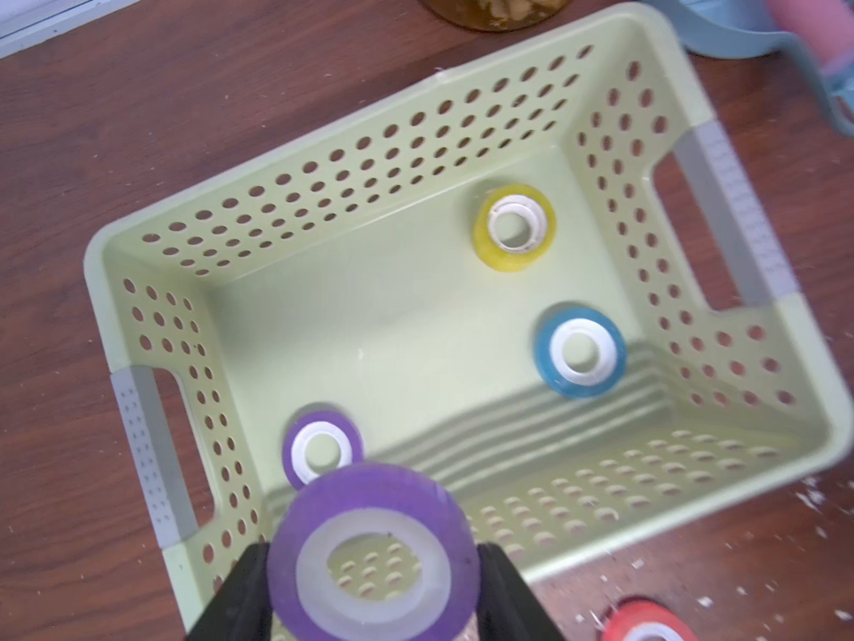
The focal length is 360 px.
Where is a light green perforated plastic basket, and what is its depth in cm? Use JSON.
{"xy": [302, 283], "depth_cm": 25.3}
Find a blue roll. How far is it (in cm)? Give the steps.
Location: (579, 321)
Endpoints: (538, 370), (622, 335)
Size in the image = √((622 - 538)² + (370 - 335)²) = 91 px
Real size ≈ 5.8 cm
Distance = focal length · real size / size in the image = 360 · 5.8 / 91 = 22.9 cm
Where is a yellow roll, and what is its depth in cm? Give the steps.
Location: (515, 198)
Endpoints: (479, 212), (550, 245)
Size in the image = √((550 - 479)² + (245 - 212)²) = 78 px
Real size ≈ 4.9 cm
Distance = focal length · real size / size in the image = 360 · 4.9 / 78 = 22.6 cm
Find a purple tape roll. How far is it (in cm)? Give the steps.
Location: (370, 497)
Endpoints: (269, 551), (476, 551)
Size in the image = 476 - 269 = 207 px
Real size ≈ 4.6 cm
Distance = focal length · real size / size in the image = 360 · 4.6 / 207 = 8.0 cm
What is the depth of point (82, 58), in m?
0.29
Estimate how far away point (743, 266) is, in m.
0.17
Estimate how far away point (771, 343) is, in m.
0.16
